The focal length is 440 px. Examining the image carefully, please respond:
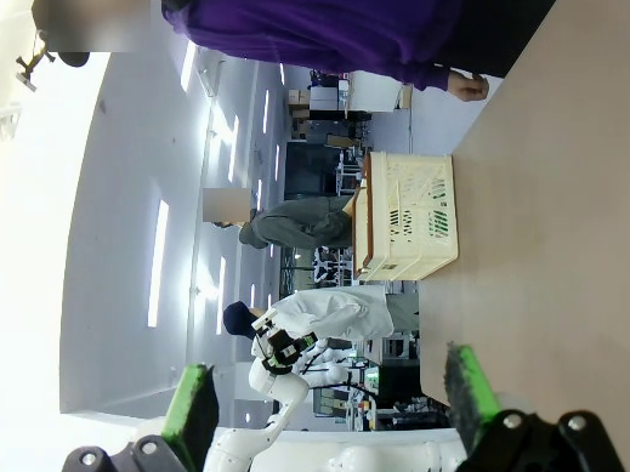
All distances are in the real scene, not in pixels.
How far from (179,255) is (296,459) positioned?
7.487 ft

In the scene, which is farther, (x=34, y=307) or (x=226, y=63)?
(x=226, y=63)

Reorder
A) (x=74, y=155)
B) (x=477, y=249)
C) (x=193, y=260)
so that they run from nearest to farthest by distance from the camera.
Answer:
(x=477, y=249) → (x=74, y=155) → (x=193, y=260)

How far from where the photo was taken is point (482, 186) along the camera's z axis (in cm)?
81.4

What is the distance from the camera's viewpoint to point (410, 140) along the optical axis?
12.937 feet

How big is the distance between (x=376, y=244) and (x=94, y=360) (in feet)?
6.817

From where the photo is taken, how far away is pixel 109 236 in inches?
100.21

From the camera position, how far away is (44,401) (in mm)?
1845

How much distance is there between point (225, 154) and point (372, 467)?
398.5 centimetres

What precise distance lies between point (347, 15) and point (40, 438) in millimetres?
2295

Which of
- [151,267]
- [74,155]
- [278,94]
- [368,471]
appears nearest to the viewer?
[368,471]

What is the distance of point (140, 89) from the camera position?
282.6cm

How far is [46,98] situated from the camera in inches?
88.39

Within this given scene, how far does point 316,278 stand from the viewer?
5217 mm

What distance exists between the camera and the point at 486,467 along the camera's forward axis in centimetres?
8.2

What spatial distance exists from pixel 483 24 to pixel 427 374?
0.921 meters

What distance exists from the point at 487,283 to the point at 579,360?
1.090 ft

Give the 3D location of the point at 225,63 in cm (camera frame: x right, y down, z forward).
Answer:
(-96.0, -181.6, 436.0)

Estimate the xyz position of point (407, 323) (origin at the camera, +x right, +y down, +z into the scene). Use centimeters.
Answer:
(43.1, 41.1, 201.3)

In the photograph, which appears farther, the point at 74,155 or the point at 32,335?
the point at 74,155

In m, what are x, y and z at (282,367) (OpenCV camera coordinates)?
(-0.087, 0.341, 1.113)

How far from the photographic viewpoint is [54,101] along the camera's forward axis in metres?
2.246
